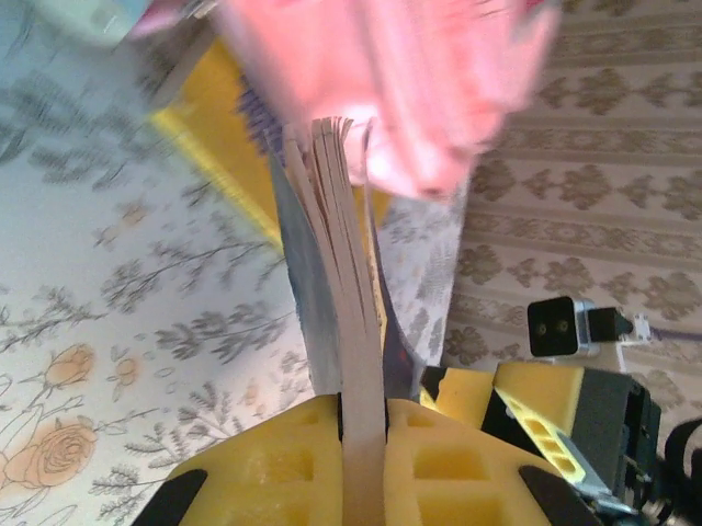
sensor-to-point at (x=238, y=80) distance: 21 cm
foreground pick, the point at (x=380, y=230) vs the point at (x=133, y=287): the point at (x=133, y=287)
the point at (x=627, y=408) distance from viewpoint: 22 cm
